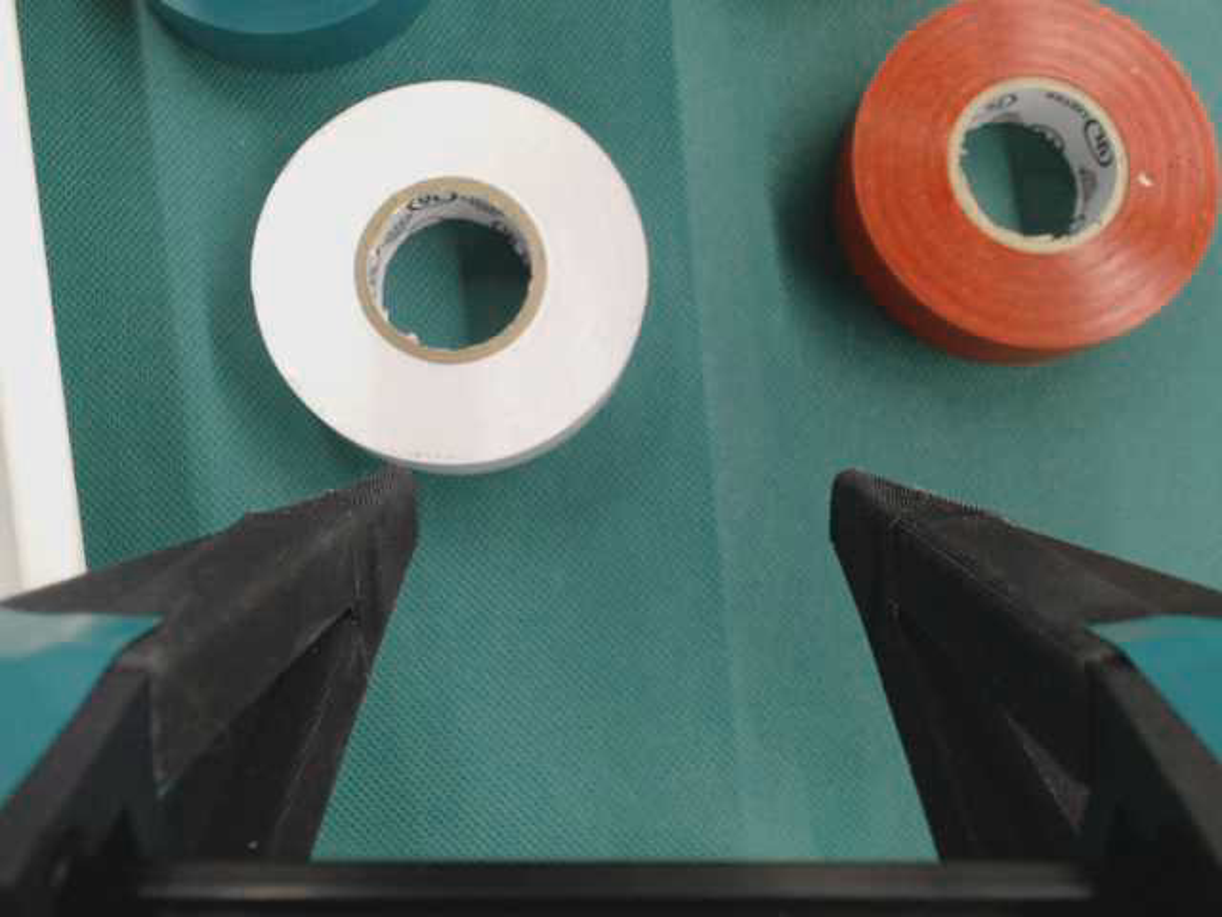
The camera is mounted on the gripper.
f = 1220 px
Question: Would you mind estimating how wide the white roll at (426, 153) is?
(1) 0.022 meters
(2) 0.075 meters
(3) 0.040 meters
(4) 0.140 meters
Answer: (2)

